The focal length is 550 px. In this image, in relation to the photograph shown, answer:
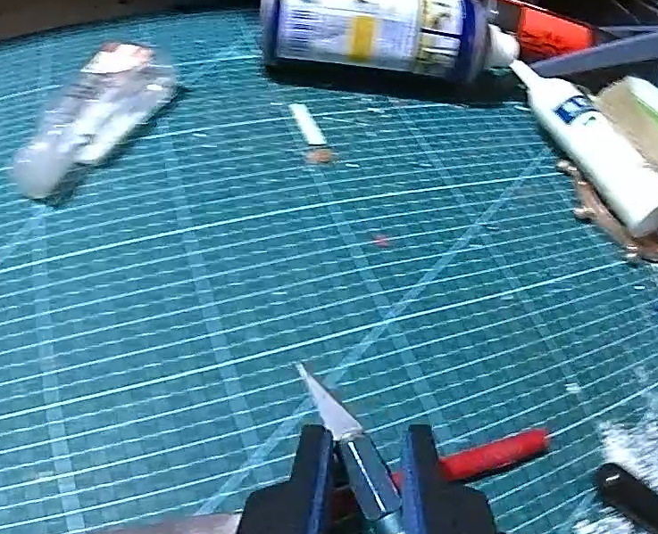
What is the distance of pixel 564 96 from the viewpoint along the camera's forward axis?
215mm

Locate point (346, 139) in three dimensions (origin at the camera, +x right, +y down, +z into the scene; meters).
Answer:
(0.007, -0.050, 0.213)

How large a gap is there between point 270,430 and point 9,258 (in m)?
0.10

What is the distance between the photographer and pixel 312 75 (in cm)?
23.7

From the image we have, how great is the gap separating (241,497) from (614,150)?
0.19 metres

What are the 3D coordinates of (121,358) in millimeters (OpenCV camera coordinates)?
(-57, 24, 143)

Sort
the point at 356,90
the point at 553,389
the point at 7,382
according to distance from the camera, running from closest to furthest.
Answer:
the point at 7,382 → the point at 553,389 → the point at 356,90

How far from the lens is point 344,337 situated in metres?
0.16

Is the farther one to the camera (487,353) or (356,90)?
(356,90)

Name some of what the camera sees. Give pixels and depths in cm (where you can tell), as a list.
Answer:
- craft knife (362, 474): 12.0 cm
- green cutting mat (157, 332): 14.9 cm
- clear packet (95, 118)
- spray can (371, 28): 21.2 cm
- glue bottle (603, 153): 19.9 cm

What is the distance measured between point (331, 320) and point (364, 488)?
0.181 ft

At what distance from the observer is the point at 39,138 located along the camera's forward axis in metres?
0.17

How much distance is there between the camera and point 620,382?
0.16m

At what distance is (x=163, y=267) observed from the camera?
164mm

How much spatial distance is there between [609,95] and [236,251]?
0.582 ft

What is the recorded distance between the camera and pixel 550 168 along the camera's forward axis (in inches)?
8.82

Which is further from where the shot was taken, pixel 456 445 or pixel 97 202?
pixel 97 202

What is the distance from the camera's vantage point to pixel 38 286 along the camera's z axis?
15.2cm
